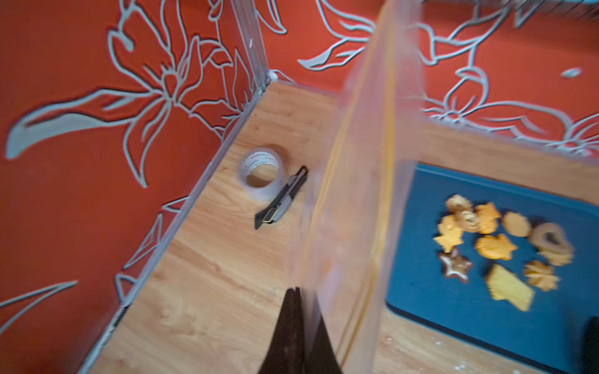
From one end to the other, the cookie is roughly 6.8 centimetres.
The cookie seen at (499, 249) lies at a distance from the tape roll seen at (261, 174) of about 43.8 centimetres.
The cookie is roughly 3.7 centimetres across.
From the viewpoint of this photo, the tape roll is 45.2 centimetres away.
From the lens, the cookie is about 34.0 centimetres away.
